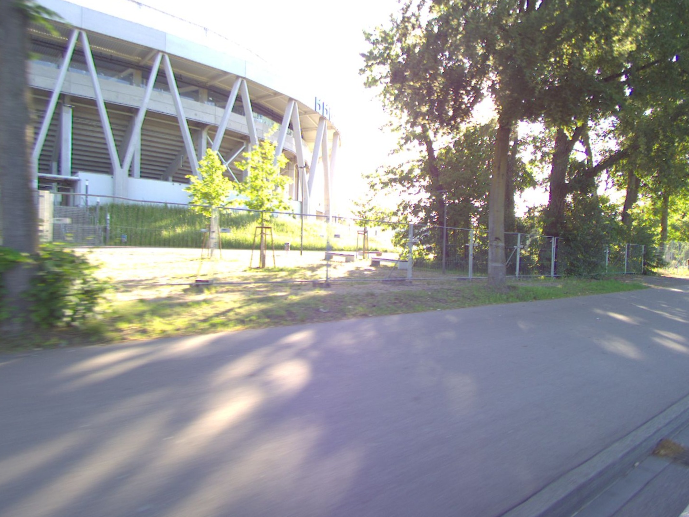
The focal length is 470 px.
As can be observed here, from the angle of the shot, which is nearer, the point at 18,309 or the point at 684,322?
the point at 18,309

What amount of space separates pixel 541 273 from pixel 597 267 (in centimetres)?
487

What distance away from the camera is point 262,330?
22.9 ft

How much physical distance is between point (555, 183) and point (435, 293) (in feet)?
52.2

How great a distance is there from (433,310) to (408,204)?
19.1 metres

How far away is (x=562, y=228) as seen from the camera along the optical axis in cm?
2340

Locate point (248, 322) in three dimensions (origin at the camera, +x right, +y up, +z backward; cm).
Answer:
(-150, -96, -742)

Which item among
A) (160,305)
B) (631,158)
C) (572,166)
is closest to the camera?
(160,305)

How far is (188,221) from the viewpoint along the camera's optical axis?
46753 millimetres

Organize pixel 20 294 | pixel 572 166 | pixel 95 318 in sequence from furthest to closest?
pixel 572 166
pixel 95 318
pixel 20 294

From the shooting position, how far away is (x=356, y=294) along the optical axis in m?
10.8

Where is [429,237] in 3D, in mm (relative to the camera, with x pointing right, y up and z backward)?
(4989, 1213, -28071)

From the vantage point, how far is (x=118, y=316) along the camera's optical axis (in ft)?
22.1

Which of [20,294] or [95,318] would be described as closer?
[20,294]

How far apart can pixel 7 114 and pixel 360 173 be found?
1092 inches

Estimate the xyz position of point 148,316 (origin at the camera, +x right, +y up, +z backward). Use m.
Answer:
(-2.88, -0.81, -6.89)

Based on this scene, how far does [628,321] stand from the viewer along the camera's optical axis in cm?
1000

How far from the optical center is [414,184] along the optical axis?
28.0 metres

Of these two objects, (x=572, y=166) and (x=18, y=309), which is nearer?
(x=18, y=309)

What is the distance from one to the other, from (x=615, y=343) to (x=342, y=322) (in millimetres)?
4287

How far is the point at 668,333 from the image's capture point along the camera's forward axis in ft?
28.4

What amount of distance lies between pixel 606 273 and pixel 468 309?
1825 cm

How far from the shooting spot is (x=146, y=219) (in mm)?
44094
